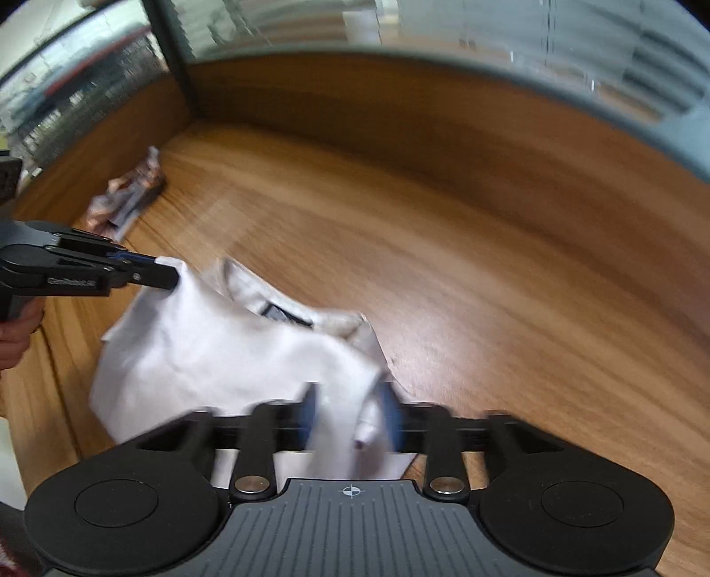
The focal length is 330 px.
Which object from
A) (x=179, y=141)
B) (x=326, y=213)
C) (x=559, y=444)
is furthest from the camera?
(x=179, y=141)

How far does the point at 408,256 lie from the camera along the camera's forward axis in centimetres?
26.6

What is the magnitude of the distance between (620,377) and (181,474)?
26.0cm

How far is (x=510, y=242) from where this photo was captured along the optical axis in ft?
0.846

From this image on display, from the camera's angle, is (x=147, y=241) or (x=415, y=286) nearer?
(x=415, y=286)

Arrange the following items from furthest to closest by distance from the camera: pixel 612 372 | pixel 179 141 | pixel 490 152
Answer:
pixel 179 141, pixel 490 152, pixel 612 372

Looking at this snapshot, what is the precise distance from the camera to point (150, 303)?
0.224 meters

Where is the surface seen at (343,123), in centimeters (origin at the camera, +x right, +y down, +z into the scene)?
(-1.0, -19.6, 33.6)

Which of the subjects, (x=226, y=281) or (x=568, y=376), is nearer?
(x=568, y=376)

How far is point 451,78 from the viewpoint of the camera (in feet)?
0.704

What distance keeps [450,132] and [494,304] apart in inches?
6.08

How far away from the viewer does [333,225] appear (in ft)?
0.976

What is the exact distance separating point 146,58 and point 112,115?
4.58 inches

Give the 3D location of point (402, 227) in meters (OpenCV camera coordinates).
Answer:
(0.043, -0.063, 0.284)

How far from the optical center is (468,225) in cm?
27.4

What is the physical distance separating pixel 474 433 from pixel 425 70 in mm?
270

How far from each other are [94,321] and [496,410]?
0.394 m

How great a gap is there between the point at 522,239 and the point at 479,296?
2.95 inches

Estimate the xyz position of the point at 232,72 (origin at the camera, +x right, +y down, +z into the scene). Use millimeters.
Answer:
(-173, -328, 375)

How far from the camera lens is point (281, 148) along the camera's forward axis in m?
0.391

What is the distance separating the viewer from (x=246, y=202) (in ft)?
1.112

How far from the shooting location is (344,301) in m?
0.252

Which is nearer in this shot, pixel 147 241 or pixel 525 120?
pixel 525 120
